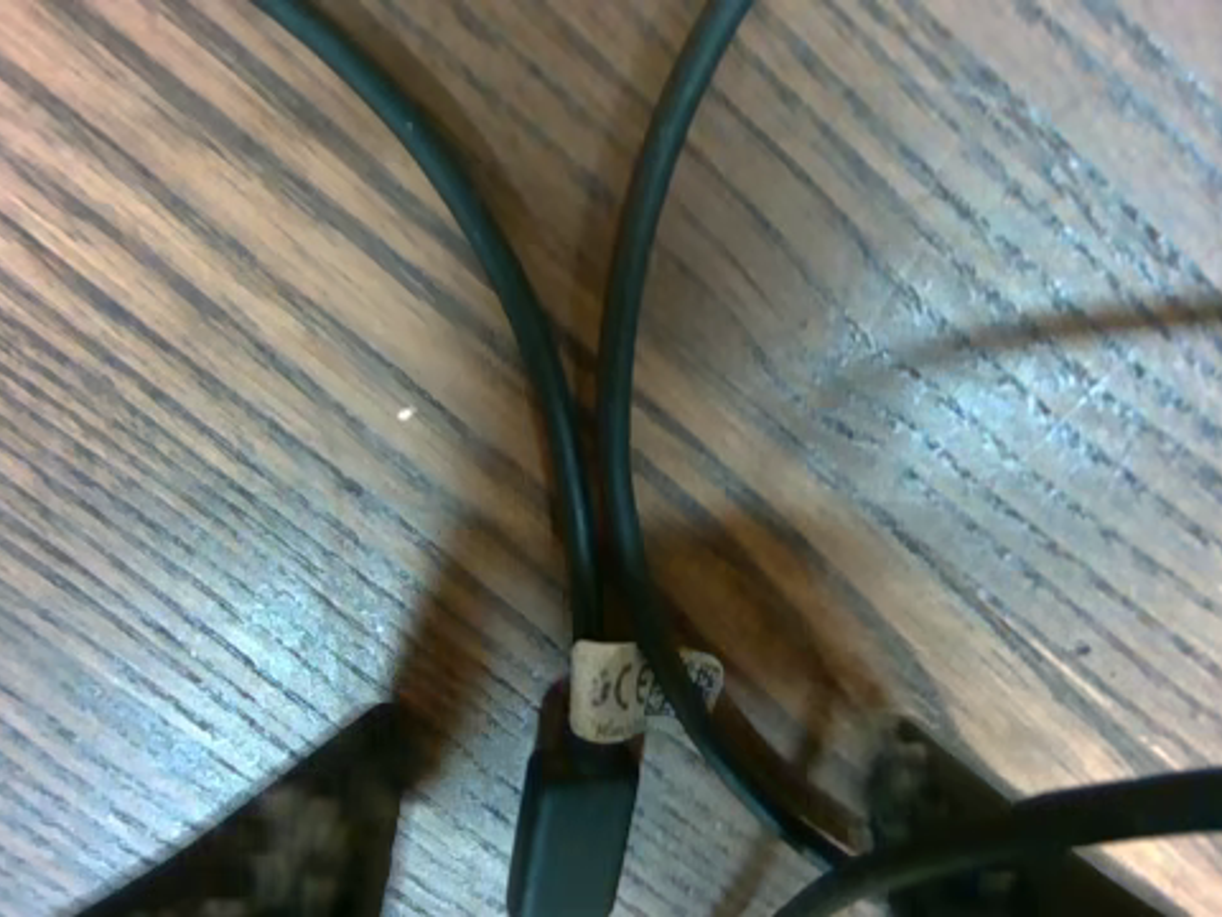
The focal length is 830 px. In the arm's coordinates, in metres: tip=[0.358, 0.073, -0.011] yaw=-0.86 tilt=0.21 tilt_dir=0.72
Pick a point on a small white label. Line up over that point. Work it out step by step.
Small white label: pixel (619, 699)
Going straight down, the gripper lands at: (638, 753)
Error right in the image: about -0.002 m
Error up in the image: about 0.010 m
Image right, in the arm's axes = (cos(yaw), sin(yaw)) = (cos(-0.86), sin(-0.86)) = (0.652, -0.758)
Image up, in the arm's axes = (-sin(yaw), cos(yaw)) = (0.758, 0.652)
Move = error right * image right + error up * image up = -0.002 * (0.652, -0.758) + 0.010 * (0.758, 0.652) = (0.006, 0.008) m
New position = tip + move = (0.358, 0.073) + (0.006, 0.008) = (0.364, 0.081) m
Length of the move = sqrt(0.006^2 + 0.008^2) = 0.010 m
Lined up before moving (within 0.02 m)? 0.010 < 0.02, so yes
